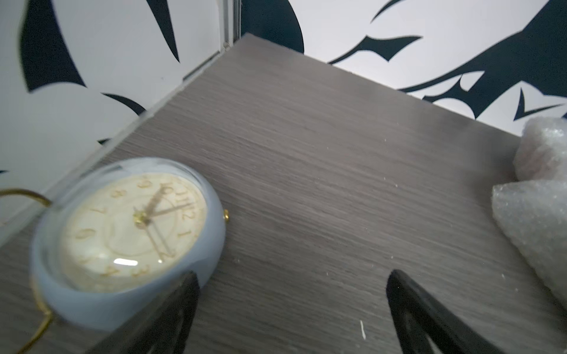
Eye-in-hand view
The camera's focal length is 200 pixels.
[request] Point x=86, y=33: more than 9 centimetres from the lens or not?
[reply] Yes
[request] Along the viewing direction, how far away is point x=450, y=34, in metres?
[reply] 0.342 metres
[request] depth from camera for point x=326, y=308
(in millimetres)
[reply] 136 millimetres
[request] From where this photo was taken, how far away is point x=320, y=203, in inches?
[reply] 7.4 inches
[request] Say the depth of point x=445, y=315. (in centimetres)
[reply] 6.6 centimetres
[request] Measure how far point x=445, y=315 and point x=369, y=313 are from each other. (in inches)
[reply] 3.6 inches
